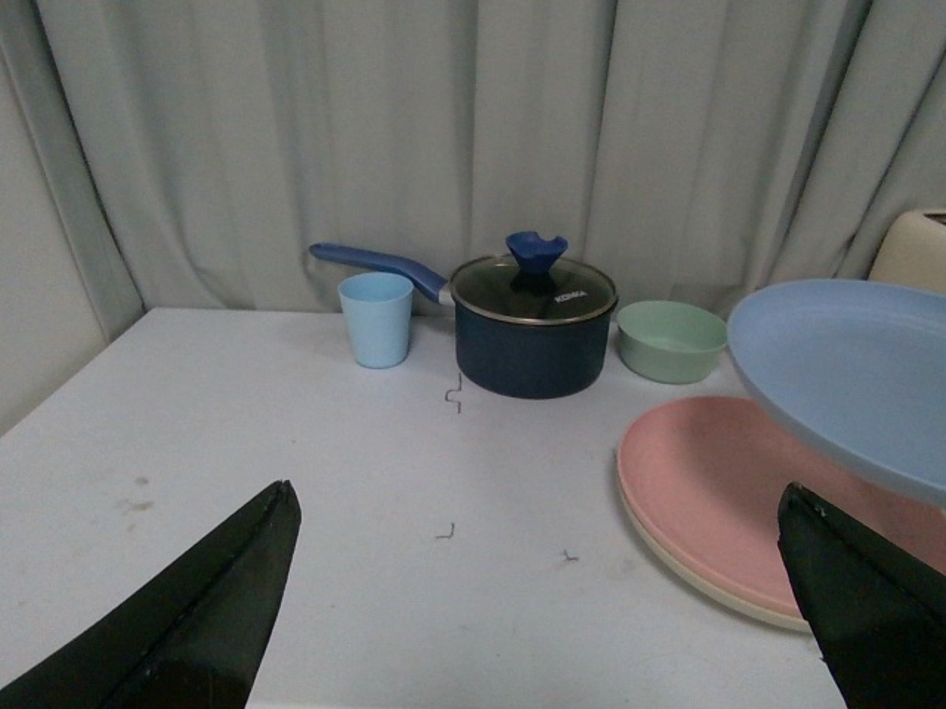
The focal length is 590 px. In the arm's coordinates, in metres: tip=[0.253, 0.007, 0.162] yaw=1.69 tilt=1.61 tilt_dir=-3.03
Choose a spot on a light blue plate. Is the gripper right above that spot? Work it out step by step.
Light blue plate: at (843, 358)
Going straight down, the gripper lands: below the image
Gap right in the image ≈ 0.272 m
Gap up in the image ≈ 0.305 m
Image right, in the arm's axes = (cos(yaw), sin(yaw)) = (cos(1.69), sin(1.69)) = (-0.119, 0.993)
Image up, in the arm's axes = (-sin(yaw), cos(yaw)) = (-0.993, -0.119)
Move = gap right × image right + gap up × image up = 0.272 × (-0.119, 0.993) + 0.305 × (-0.993, -0.119) = (-0.335, 0.234) m
New position = tip + move = (0.253, 0.007) + (-0.335, 0.234) = (-0.082, 0.241) m
Distance to move = √((-0.335)² + 0.234²) = 0.409 m
Lined up (within 0.02 m)? 0.409 ≥ 0.02, so no
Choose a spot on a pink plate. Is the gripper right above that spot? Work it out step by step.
Pink plate: at (707, 466)
Going straight down, the gripper lands: below the image
Gap right in the image ≈ 0.196 m
Gap up in the image ≈ 0.312 m
Image right, in the arm's axes = (cos(yaw), sin(yaw)) = (cos(1.69), sin(1.69)) = (-0.119, 0.993)
Image up, in the arm's axes = (-sin(yaw), cos(yaw)) = (-0.993, -0.119)
Move = gap right × image right + gap up × image up = 0.196 × (-0.119, 0.993) + 0.312 × (-0.993, -0.119) = (-0.333, 0.158) m
New position = tip + move = (0.253, 0.007) + (-0.333, 0.158) = (-0.080, 0.165) m
Distance to move = √((-0.333)² + 0.158²) = 0.369 m
Lined up (within 0.02 m)? 0.369 ≥ 0.02, so no
